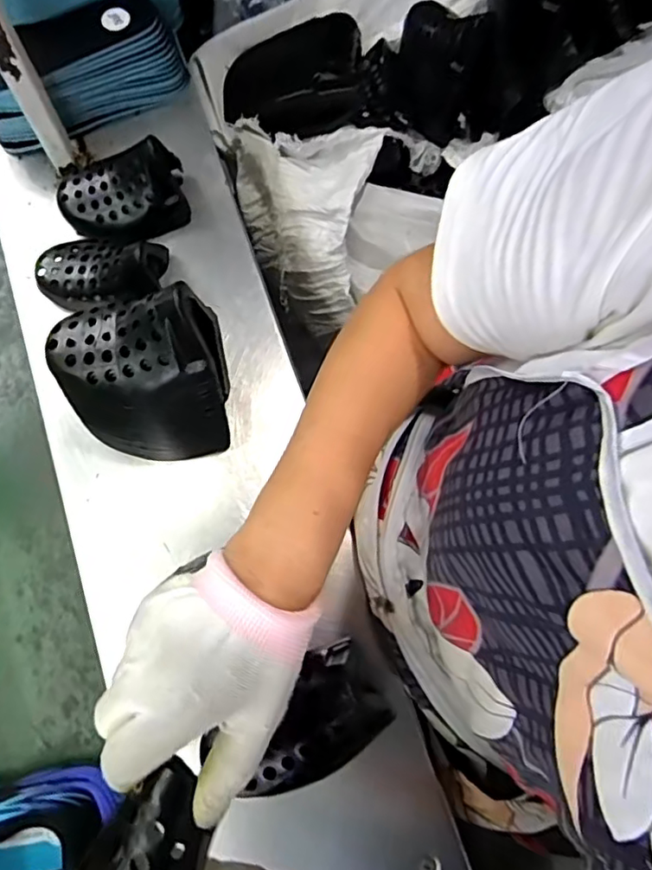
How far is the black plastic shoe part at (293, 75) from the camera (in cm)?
70.7
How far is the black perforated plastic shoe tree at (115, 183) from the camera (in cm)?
54.9
